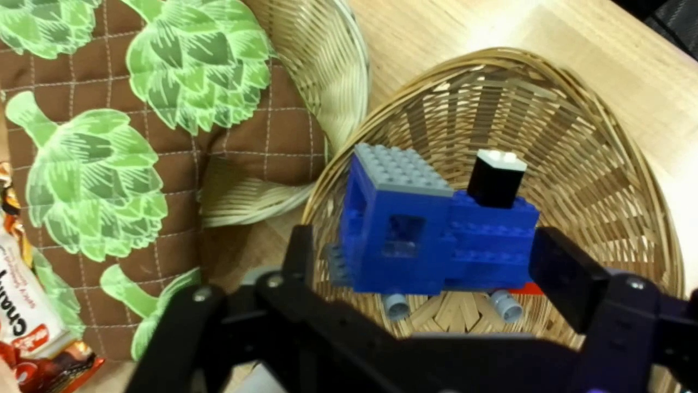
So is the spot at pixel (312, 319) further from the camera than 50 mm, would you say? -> Yes.
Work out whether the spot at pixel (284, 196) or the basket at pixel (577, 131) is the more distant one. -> The spot at pixel (284, 196).
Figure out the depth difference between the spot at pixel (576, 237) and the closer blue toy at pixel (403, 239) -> Approx. 39 mm.
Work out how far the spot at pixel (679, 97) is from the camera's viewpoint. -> Approx. 218 mm.
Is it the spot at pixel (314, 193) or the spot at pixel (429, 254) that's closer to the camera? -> The spot at pixel (429, 254).
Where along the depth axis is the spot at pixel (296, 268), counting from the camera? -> Approx. 123 mm.
